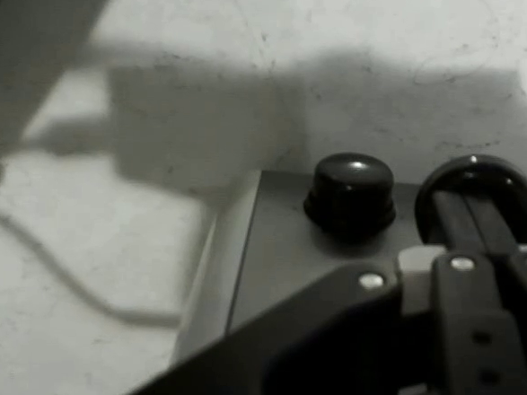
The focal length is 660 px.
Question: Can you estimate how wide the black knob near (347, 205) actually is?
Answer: 2.7 cm

